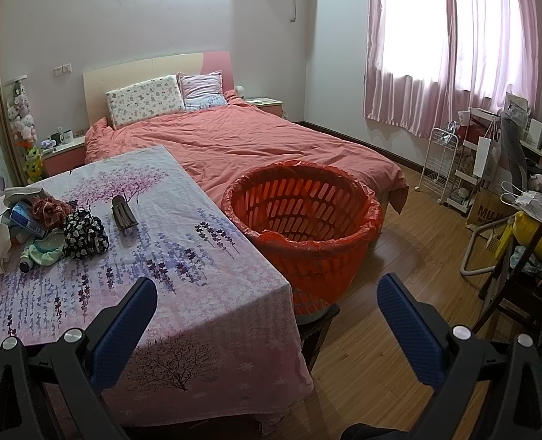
sensor-to-point at (177, 301) distance ... 259 mm
more distant of the point at (128, 389) / the point at (235, 262) ... the point at (235, 262)
Distance (the point at (177, 301), the point at (235, 262)) ... 82 mm
